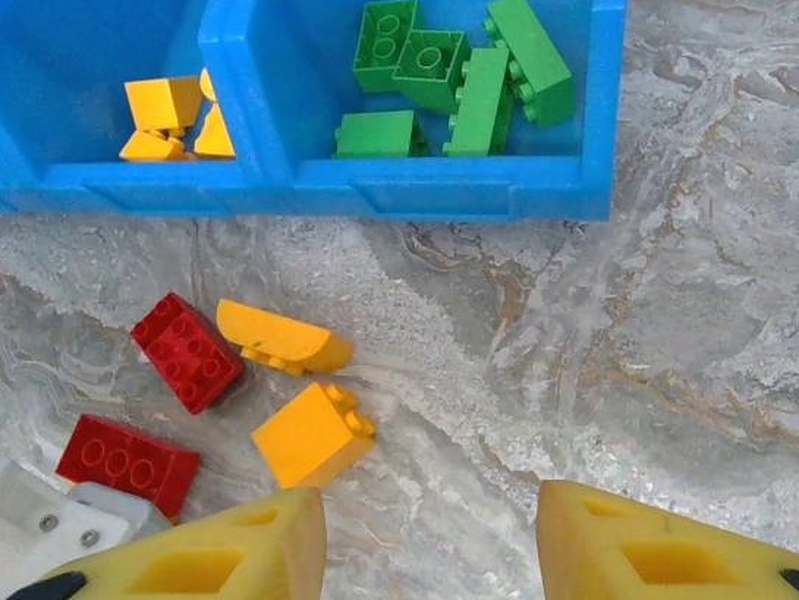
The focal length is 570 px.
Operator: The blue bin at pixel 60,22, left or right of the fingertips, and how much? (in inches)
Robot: 7.9 inches to the left
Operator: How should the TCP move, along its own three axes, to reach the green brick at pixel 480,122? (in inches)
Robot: 1.0 inches to the right, 1.2 inches up, 8.4 inches forward
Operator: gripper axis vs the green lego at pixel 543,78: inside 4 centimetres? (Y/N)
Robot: N
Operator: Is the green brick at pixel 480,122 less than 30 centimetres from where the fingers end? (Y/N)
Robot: Y
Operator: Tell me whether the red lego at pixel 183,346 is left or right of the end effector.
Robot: left
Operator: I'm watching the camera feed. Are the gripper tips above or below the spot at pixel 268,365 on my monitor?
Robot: below
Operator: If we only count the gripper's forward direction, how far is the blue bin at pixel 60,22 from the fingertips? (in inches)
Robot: 10.9 inches
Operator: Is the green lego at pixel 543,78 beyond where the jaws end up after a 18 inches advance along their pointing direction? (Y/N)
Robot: N
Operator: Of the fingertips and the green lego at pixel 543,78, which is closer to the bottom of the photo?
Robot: the fingertips
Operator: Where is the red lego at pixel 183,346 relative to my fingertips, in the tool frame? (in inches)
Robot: 4.9 inches to the left, 3.0 inches down, 7.3 inches forward
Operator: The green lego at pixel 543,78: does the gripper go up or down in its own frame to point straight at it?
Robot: up
